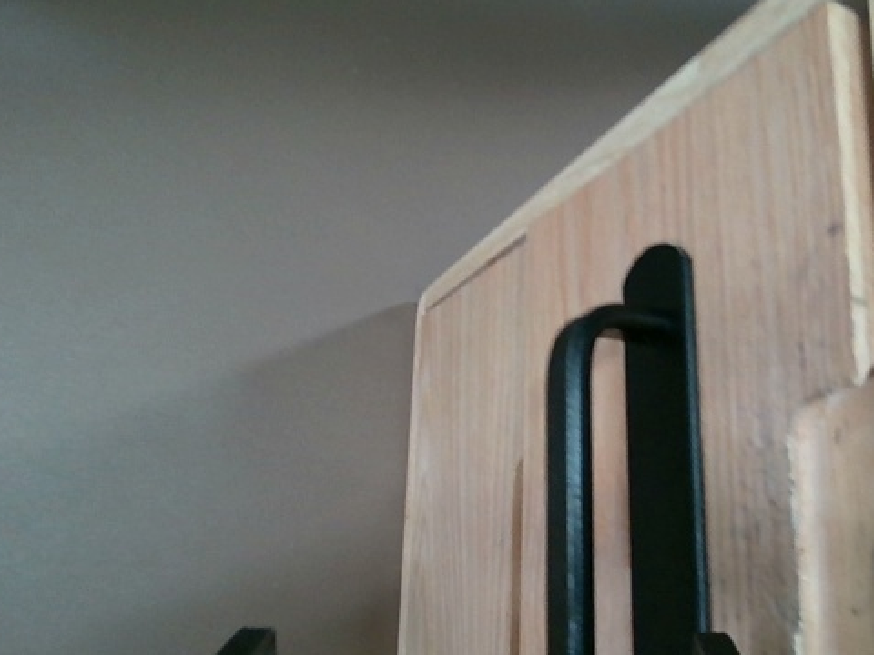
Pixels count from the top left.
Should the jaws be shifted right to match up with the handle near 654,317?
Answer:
yes
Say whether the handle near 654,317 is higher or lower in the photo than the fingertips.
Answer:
higher
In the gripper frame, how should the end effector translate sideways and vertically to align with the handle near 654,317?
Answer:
right by 1.7 inches, then up by 2.6 inches
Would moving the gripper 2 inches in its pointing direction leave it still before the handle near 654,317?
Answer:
no
